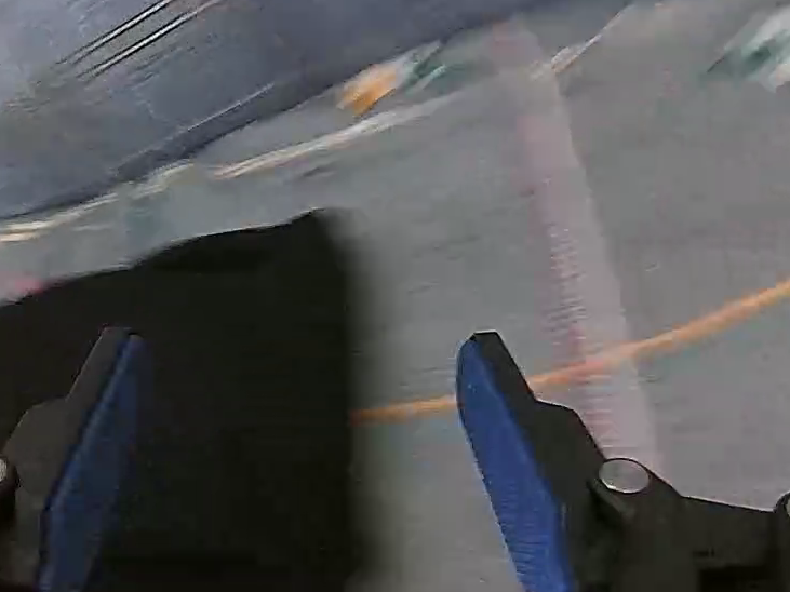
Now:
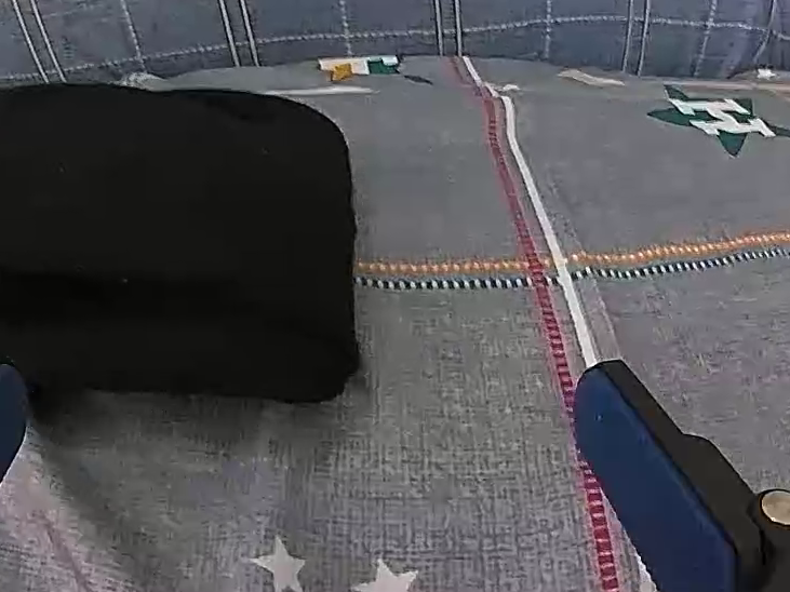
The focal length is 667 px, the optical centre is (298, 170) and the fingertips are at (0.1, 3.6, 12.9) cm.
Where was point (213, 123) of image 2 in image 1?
[211, 289]
